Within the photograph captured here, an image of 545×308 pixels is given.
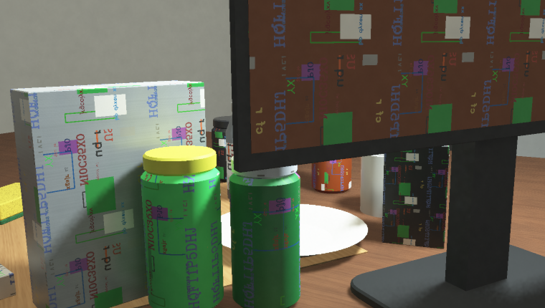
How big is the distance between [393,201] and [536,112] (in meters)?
0.196

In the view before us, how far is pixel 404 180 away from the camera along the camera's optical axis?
60.7cm

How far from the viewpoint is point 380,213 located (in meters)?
0.723

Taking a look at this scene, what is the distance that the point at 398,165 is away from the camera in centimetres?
60.6

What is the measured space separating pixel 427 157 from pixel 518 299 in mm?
184

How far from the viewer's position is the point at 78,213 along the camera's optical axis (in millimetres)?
439

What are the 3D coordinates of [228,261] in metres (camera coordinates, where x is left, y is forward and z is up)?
(0.048, 0.572, -0.118)

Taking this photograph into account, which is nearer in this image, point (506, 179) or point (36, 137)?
point (36, 137)

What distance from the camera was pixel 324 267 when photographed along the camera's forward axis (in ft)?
1.833

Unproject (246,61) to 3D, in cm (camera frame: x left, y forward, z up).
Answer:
(1.6, 32.7, 5.8)

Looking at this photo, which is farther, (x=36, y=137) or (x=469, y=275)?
(x=469, y=275)

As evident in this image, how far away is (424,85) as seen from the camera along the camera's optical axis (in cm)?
40.1

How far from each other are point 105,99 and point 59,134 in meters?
0.048

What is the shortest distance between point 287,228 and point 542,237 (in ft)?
1.223

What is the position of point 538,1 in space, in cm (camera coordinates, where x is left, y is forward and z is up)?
(-22.5, 44.8, 13.0)

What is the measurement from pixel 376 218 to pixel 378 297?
0.850ft

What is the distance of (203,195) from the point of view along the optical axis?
0.434 metres

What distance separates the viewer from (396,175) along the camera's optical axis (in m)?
0.609

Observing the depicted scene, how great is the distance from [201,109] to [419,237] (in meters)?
0.298

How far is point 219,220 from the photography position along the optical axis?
1.504 ft
